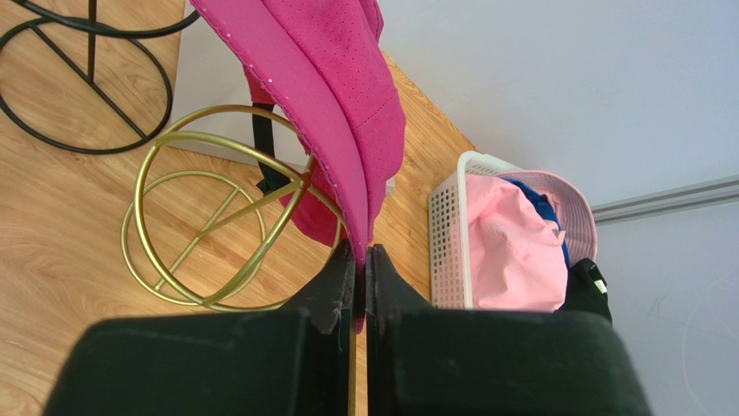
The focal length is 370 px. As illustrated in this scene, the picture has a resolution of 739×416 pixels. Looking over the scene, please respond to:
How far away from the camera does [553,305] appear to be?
44.1cm

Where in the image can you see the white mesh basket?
(450, 234)

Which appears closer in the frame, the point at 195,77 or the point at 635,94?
the point at 195,77

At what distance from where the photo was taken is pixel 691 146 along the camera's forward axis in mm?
568

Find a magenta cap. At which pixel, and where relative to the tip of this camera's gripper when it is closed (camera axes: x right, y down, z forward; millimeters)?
(338, 78), offset (-7, -56, -37)

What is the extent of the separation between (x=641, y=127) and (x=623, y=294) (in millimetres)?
280

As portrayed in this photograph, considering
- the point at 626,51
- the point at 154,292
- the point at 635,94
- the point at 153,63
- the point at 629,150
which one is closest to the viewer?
the point at 154,292

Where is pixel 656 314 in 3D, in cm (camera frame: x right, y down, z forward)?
(45.8, 16.9, 57.8)

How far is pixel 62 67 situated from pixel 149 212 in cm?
16.1

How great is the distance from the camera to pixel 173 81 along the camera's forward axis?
0.42 meters

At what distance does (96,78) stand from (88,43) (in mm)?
37

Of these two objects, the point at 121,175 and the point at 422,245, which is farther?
the point at 422,245

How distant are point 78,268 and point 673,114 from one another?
76.5 centimetres

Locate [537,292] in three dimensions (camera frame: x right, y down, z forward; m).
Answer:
(0.209, 0.103, 0.447)

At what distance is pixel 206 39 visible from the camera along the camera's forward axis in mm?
443

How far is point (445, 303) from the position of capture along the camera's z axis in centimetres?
53.0

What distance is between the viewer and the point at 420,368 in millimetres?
31

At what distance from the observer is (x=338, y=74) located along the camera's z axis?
11.2cm

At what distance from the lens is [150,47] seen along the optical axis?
0.41m
